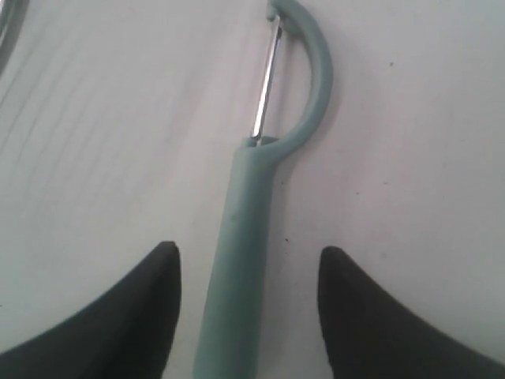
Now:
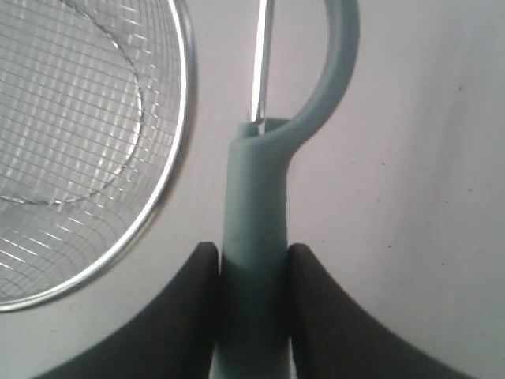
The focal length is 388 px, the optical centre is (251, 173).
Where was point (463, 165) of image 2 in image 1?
[378, 150]
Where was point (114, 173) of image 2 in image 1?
out of view
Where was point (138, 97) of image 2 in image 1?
out of view
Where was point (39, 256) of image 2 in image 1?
out of view
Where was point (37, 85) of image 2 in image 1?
out of view
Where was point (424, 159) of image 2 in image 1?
[336, 137]
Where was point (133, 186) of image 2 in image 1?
out of view
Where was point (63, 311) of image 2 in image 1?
out of view
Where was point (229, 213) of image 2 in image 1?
moved
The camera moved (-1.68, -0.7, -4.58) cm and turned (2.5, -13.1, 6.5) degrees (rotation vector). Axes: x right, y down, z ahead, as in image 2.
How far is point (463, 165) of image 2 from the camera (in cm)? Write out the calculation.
In image 1: (378, 150)
Lens distortion: small
With the camera's turn undone = (378, 150) rotated by (-2.5, 13.1, -6.5) degrees = (483, 144)
Shift in y = 144 - 165 = -21 px
Pixels from centre = 144 - 173 = -29 px
Depth = (focal length * move down - pixels from centre * move ahead) / shift = (388 * (-0.7) - (-29) * (-4.58)) / (-21) = (-271.6 - 132.82) / (-21) = -404.42 / (-21) = 19.3 cm
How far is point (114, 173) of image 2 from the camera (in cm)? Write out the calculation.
In image 1: out of view, so can't triangulate
Estimated depth ≈ 23.0 cm
